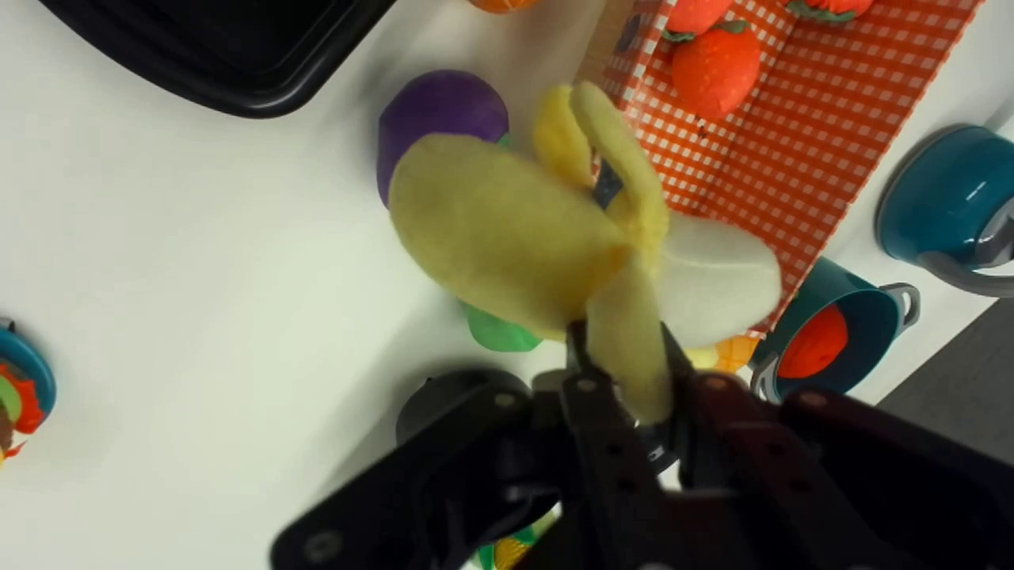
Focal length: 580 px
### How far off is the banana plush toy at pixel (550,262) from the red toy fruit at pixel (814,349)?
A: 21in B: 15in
B: 15in

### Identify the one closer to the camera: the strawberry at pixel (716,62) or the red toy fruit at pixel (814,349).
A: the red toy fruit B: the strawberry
B: the strawberry

